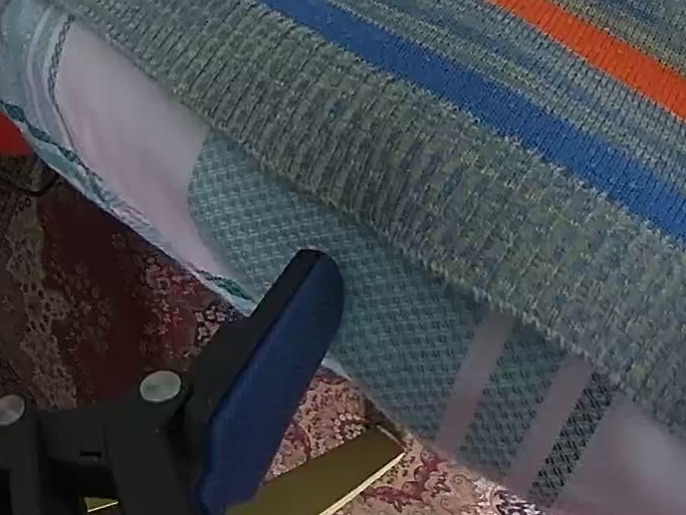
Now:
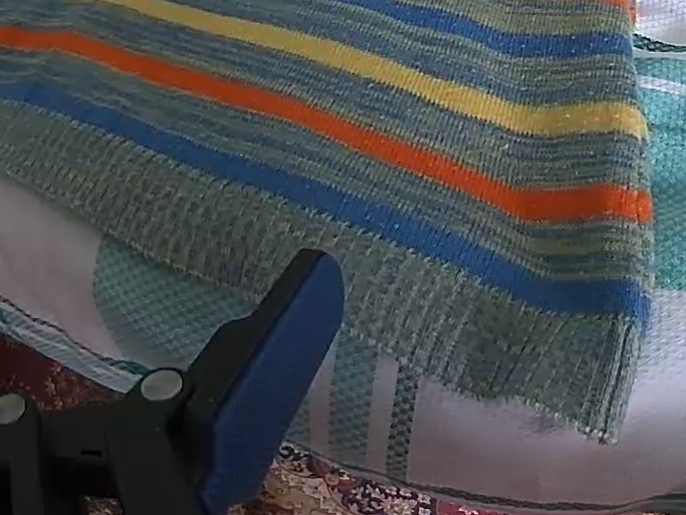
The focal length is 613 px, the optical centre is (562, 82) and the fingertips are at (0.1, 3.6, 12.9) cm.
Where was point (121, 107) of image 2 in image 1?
out of view
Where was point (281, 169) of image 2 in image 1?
[475, 73]
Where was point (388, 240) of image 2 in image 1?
[618, 204]
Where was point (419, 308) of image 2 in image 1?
[646, 307]
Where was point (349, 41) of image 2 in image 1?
out of view
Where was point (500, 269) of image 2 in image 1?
out of view
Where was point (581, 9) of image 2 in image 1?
out of view
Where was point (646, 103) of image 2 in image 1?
out of view
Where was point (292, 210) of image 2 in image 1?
[484, 136]
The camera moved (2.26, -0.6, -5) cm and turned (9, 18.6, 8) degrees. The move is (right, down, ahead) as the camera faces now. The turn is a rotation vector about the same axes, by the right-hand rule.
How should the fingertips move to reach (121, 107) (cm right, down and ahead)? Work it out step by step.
Same point in image 1: out of view, so can't triangulate
Depth by eye ~ 15.3 cm
Right of the camera ~ -13.6 cm
Down from the camera ~ 0.8 cm
From the fingertips = (right, down, depth) - fingertips = (-13.6, 0.8, 15.3) - (0.1, 3.6, 12.9) = (-13.7, -2.8, 2.4) cm
Between the fingers? no
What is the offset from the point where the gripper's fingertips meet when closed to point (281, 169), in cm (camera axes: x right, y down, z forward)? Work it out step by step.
Same point in image 1: (475, 73)
Lens distortion: too large to triangulate
Depth by eye ~ 15.1 cm
Right of the camera ~ -7.6 cm
Down from the camera ~ 2.4 cm
From the fingertips = (right, down, depth) - fingertips = (-7.6, 2.4, 15.1) - (0.1, 3.6, 12.9) = (-7.7, -1.2, 2.2) cm
Between the fingers? no
